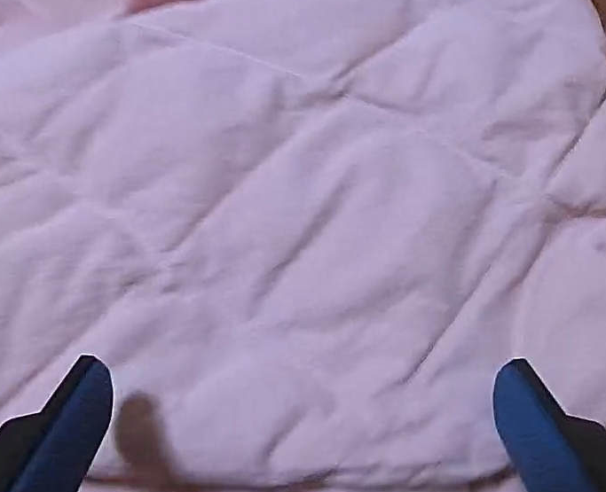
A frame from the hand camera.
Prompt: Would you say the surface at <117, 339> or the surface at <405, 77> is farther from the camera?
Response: Farther: the surface at <405, 77>

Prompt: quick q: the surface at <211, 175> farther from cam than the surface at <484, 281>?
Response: yes

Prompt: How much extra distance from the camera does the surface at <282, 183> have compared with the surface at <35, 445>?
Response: Roughly 2.8 in farther from the camera.

